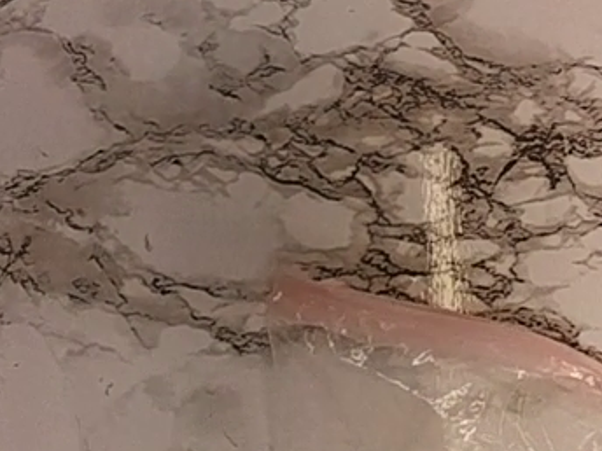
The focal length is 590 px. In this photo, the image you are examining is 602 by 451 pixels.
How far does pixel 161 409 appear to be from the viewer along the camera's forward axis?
0.794 ft

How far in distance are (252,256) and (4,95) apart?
0.542 feet

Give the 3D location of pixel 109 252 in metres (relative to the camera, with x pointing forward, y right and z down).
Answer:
(0.261, -0.087, 0.013)

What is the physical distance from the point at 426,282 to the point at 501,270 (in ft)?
0.109

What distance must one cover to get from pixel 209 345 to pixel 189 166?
81 millimetres

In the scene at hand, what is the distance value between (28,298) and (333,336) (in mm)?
143

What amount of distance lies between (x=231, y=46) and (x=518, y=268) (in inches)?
6.72

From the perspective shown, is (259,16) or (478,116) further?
(259,16)

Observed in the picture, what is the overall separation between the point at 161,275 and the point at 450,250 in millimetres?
126

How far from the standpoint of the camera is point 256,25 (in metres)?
0.282

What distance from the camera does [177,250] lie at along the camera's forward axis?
0.258 metres

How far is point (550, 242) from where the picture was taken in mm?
244

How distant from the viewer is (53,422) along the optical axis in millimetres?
244

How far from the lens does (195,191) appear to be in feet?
0.865

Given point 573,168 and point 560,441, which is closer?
point 560,441

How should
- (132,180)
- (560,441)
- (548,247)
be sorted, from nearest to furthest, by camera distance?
(560,441)
(548,247)
(132,180)

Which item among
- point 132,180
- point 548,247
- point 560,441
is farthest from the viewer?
point 132,180

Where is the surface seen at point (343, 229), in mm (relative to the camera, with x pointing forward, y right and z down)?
(253, 18, 2)

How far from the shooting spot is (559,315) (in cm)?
23.6

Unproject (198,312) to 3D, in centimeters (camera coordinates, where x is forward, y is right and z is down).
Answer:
(25.1, -4.4, 3.7)

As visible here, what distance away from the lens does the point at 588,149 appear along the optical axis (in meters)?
0.252

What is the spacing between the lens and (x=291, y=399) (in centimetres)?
23.8

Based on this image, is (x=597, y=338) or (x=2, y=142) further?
(x=2, y=142)
